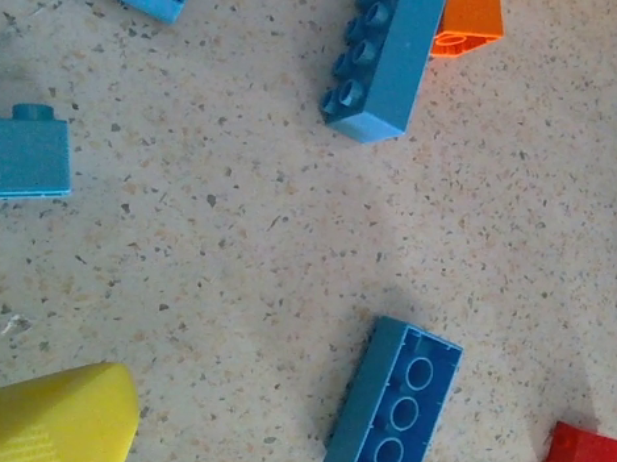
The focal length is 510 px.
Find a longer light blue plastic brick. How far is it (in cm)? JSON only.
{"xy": [390, 415], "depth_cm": 19.3}
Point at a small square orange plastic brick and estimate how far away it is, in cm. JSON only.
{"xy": [472, 21], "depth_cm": 20.4}
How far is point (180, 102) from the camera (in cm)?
17.7
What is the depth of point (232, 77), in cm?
18.6
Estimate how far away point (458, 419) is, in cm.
23.9
